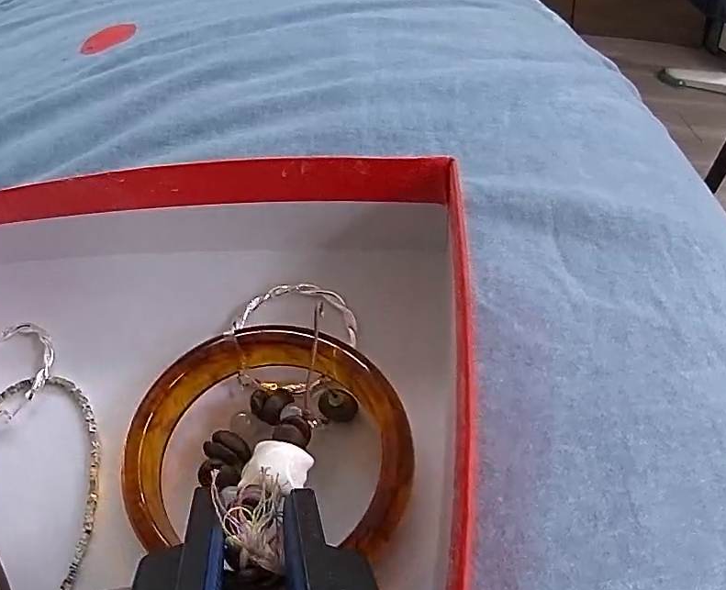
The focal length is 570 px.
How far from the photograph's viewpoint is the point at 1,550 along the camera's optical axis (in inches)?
5.06

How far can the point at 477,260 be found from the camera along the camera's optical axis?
0.608 feet

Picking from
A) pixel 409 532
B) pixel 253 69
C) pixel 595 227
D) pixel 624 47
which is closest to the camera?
pixel 409 532

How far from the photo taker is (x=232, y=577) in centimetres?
10.4

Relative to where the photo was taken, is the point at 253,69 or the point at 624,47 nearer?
the point at 253,69

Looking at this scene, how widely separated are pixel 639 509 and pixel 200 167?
0.159 meters

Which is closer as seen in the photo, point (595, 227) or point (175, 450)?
point (175, 450)

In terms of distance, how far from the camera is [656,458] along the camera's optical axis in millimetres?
139

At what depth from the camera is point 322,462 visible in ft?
0.463

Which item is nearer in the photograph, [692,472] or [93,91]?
[692,472]

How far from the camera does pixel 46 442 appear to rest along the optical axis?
15.1 centimetres

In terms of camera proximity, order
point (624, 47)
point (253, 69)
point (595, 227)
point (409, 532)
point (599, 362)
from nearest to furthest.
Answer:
point (409, 532) < point (599, 362) < point (595, 227) < point (253, 69) < point (624, 47)

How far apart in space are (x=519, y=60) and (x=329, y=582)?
28.6cm

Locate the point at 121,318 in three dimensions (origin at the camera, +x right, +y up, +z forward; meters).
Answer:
(-0.081, -0.007, 0.179)

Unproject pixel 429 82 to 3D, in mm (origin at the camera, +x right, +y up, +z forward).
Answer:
(35, 103, 263)

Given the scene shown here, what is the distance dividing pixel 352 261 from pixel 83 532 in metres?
0.116

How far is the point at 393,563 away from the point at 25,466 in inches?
4.53

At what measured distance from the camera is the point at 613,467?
0.137 meters

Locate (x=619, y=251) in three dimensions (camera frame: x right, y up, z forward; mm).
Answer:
(93, 17, 190)

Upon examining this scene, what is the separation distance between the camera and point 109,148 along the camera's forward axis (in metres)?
0.248

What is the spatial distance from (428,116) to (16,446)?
209 millimetres

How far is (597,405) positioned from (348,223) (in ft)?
0.301

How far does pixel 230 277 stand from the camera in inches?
7.25
